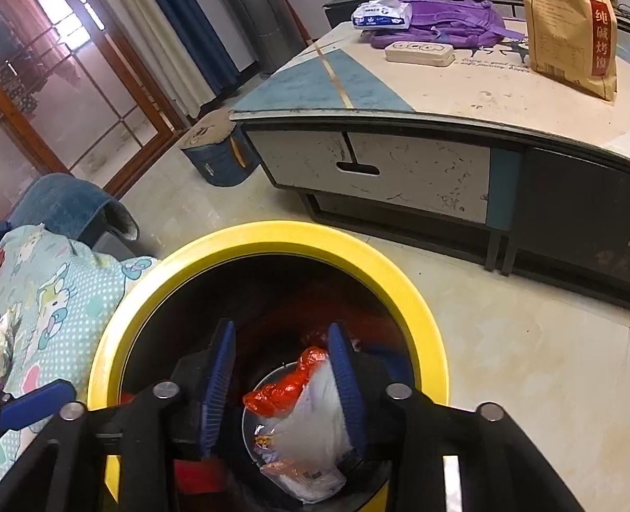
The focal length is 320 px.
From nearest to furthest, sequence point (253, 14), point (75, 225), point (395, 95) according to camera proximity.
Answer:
point (395, 95) → point (75, 225) → point (253, 14)

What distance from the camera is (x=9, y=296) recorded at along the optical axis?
32.3 cm

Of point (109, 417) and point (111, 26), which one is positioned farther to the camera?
point (111, 26)

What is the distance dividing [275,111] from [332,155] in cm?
16.0

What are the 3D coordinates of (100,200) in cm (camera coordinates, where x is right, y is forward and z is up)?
(-68.0, 84.7, 17.7)

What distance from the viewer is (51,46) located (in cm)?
110.0

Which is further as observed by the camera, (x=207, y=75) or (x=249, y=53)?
(x=249, y=53)

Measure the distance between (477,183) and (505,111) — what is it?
0.500 ft

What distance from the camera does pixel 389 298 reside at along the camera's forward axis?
0.22 metres

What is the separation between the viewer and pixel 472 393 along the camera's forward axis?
570mm

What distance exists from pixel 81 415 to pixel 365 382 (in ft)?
0.26

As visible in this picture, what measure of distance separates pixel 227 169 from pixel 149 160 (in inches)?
40.60

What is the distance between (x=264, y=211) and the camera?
1133 mm

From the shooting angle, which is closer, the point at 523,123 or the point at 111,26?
the point at 523,123

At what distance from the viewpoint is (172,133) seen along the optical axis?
1.98 m

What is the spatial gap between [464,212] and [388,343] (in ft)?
1.52

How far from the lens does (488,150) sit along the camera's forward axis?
44.9cm

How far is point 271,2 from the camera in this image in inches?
63.59

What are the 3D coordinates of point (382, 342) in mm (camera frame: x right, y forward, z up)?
(57, 257, -72)

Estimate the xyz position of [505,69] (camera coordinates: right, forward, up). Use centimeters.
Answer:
(39.5, 47.9, 36.7)

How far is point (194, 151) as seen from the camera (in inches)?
46.50

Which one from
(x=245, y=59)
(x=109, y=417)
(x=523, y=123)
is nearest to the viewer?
(x=109, y=417)

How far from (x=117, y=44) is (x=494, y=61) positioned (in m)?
2.11
